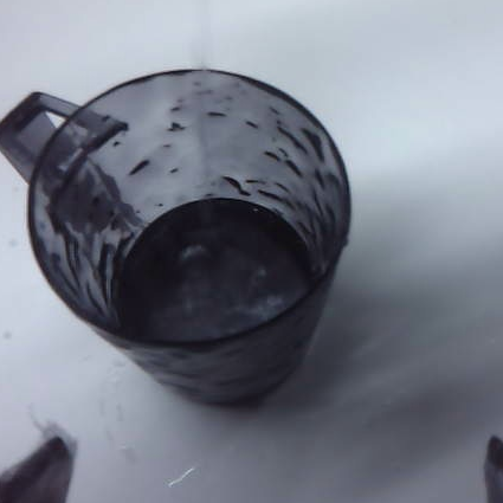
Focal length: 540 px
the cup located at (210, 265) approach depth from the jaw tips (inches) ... 4
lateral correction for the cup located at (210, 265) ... left
